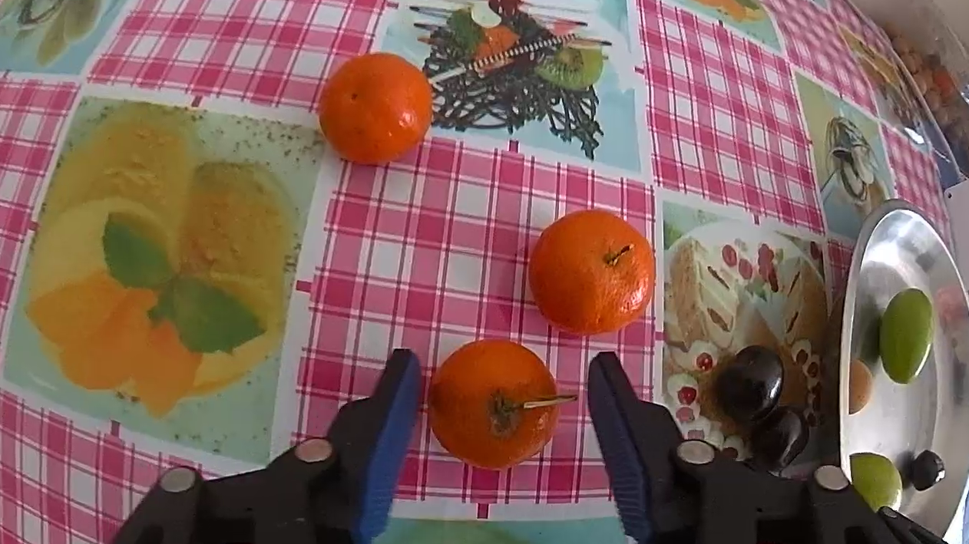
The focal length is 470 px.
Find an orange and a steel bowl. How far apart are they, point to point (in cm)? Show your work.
Orange: at (591, 263), depth: about 13.4 cm
Steel bowl: at (898, 252), depth: about 23.0 cm
Gap in the image plane: about 23.9 cm
Depth gap = 23.0 - 13.4 = 9.6 cm
Distance = sqrt(gap in the image plane^2 + depth gap^2) = sqrt(23.9^2 + 9.6^2) = 25.8 cm
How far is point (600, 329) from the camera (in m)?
0.140
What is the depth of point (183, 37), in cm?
15.1
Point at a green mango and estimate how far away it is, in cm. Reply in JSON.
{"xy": [898, 342], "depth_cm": 18.8}
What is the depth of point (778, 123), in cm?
23.5
